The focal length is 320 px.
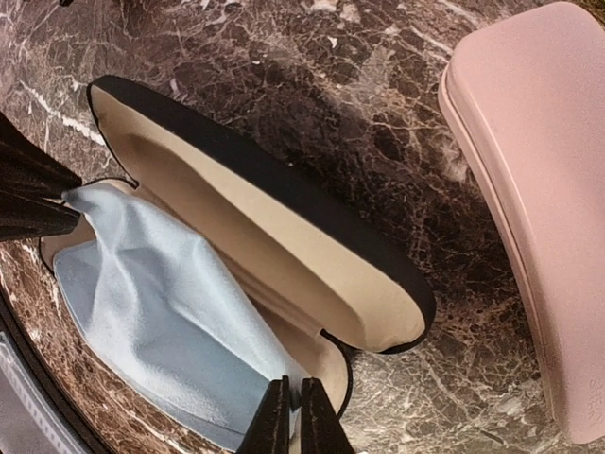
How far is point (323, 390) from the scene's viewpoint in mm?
82

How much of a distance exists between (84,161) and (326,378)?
184 millimetres

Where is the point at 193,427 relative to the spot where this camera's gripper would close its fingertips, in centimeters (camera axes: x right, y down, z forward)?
(-3.7, 2.2, 0.6)

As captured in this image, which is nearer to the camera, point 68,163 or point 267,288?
point 267,288

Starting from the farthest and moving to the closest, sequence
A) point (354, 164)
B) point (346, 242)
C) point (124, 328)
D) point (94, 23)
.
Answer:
point (94, 23)
point (354, 164)
point (124, 328)
point (346, 242)

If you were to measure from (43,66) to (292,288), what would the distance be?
26.3 cm

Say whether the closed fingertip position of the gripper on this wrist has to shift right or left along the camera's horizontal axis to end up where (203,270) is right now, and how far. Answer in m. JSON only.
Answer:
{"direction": "left", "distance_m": 0.031}

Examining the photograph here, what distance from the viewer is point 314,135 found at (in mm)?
127

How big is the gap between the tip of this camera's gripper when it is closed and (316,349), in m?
0.034

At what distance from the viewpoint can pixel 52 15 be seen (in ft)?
0.599

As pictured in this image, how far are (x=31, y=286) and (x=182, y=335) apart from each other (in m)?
0.204

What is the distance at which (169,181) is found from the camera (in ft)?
0.448

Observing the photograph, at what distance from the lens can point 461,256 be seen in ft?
0.373

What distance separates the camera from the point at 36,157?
91 millimetres

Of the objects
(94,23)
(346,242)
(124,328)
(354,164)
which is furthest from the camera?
(94,23)

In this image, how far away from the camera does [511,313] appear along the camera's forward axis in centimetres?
10.8

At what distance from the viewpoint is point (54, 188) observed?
10.3cm

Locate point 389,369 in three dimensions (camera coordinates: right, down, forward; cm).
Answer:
(4.1, 6.0, 12.6)

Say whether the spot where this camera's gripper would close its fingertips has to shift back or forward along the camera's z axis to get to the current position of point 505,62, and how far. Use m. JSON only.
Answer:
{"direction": "back", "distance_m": 0.017}

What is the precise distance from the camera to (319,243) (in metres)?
0.081

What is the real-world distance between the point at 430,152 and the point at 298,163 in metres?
0.053

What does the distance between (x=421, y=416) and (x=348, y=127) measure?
13.1 cm

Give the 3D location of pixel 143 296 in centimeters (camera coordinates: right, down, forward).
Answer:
(-5.3, 2.4, 10.5)

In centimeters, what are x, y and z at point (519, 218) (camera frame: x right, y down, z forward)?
(6.9, -0.3, 8.2)

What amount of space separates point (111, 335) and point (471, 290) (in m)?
0.140

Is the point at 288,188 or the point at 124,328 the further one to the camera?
the point at 124,328
